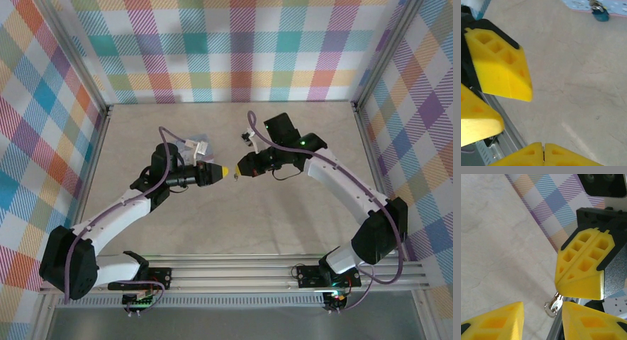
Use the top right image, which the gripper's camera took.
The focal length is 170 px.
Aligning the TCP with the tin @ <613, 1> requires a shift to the right.
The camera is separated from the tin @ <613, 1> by 10 inches.
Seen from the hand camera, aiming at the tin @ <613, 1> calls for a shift up.
